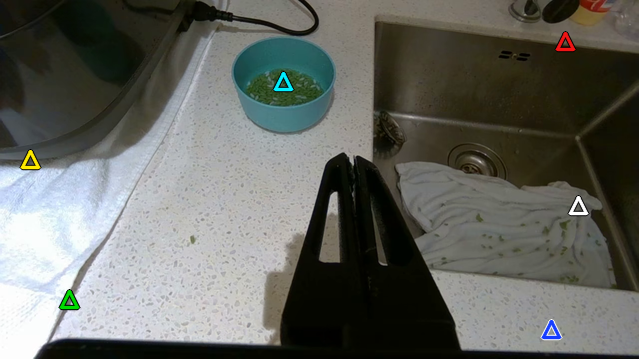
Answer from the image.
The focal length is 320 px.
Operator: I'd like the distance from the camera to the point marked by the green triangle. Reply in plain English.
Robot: Depth: 25.2 centimetres.
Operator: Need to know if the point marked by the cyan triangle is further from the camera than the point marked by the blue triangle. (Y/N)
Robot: Y.
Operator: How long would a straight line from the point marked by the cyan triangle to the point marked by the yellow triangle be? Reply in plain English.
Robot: They're about 24.6 centimetres apart.
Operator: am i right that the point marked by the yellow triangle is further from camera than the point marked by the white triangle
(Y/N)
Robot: N.
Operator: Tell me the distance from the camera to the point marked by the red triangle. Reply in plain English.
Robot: The depth is 49.1 centimetres.
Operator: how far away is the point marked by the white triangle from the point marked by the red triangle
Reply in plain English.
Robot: Around 27.2 centimetres.
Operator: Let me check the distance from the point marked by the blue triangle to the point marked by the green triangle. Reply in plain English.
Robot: It's about 38.6 centimetres.
